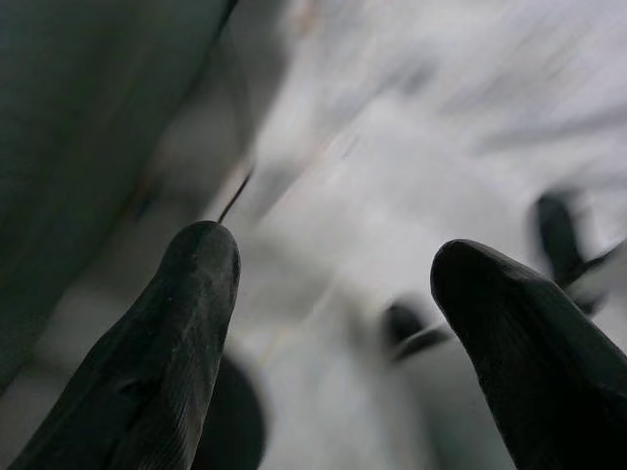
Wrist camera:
Operator: Find the depth of the spot at pixel (440, 117). Report lengths in inches. No need to be exact.
Robot: 24
Operator: Which sits closer to the camera, the spot at pixel (516, 298) or the spot at pixel (343, 362), in this frame?
Robot: spot at pixel (516, 298)
Operator: Can you measure the spot at pixel (343, 362) to the spot at pixel (516, 298), in inches? No need to be exact.
Robot: 23
